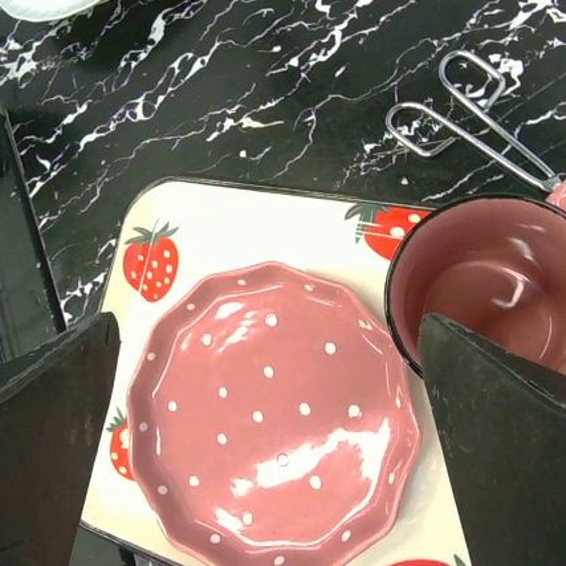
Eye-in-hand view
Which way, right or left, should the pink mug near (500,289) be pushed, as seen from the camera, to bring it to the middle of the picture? left
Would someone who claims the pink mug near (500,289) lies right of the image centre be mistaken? no
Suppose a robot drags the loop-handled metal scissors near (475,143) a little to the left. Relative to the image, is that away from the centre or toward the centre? toward the centre
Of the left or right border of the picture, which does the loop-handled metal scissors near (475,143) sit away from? left
